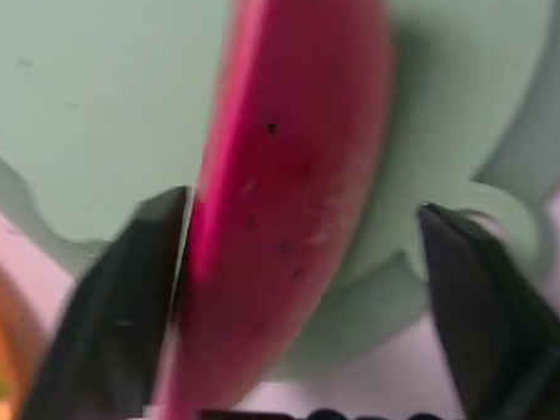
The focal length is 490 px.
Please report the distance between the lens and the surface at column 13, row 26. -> The surface at column 13, row 26 sits about 17.0 cm away.
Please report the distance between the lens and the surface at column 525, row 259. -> The surface at column 525, row 259 sits about 12.9 cm away.
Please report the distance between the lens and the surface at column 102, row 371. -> The surface at column 102, row 371 sits about 7.7 cm away.
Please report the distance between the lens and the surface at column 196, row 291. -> The surface at column 196, row 291 sits about 8.9 cm away.
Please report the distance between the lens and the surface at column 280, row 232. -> The surface at column 280, row 232 sits about 9.4 cm away.
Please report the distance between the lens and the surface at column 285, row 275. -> The surface at column 285, row 275 sits about 10.0 cm away.
